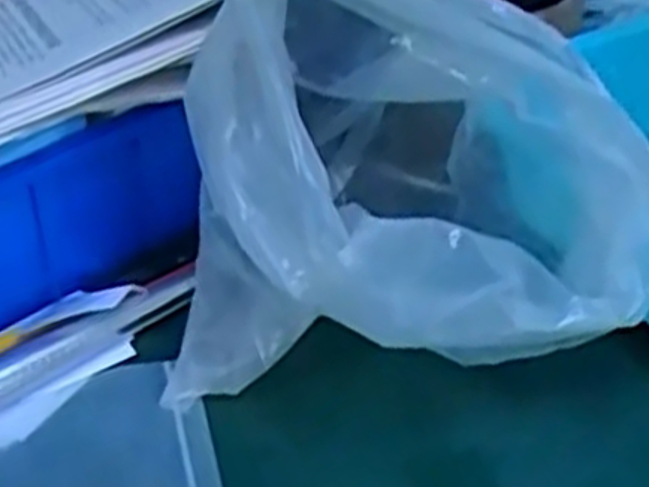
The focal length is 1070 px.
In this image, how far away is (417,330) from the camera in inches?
14.68

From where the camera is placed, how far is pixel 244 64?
15.00 inches

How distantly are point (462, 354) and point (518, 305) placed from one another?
27 millimetres

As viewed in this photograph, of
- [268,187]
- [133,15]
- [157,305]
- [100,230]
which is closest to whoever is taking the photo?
[268,187]

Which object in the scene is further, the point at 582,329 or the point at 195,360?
the point at 195,360

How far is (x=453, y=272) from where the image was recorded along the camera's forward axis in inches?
14.77

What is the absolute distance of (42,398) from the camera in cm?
45.7

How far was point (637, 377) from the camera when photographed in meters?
0.451

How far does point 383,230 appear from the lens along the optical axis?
0.370 metres

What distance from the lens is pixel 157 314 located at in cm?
48.4

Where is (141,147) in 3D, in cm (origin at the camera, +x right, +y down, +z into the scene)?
(-8.5, -4.5, 49.0)

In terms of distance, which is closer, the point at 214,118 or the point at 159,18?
the point at 214,118

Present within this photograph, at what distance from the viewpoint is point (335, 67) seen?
0.446 metres

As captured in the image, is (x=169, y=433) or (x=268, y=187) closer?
(x=268, y=187)

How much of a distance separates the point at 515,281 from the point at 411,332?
0.043 meters

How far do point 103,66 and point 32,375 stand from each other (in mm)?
137

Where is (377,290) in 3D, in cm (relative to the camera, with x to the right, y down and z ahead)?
(1.8, 1.6, 37.2)

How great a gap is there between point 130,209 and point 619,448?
0.257m

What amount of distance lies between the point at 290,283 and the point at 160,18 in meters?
0.140

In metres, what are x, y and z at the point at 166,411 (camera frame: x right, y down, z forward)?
(-0.067, 0.071, 0.447)

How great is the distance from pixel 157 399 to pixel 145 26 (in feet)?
0.515

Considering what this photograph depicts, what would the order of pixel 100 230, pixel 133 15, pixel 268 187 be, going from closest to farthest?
pixel 268 187, pixel 133 15, pixel 100 230

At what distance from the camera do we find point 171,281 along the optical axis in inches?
19.56
